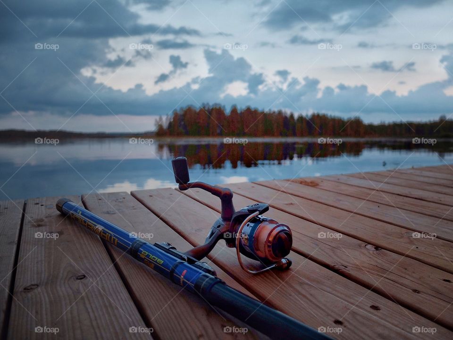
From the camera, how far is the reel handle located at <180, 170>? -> I'd say 0.459 m.
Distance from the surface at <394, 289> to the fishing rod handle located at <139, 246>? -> Around 0.247 m, point to point.
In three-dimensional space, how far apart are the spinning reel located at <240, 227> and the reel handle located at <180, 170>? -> That's roughly 0.088 m.
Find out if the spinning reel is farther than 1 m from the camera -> no
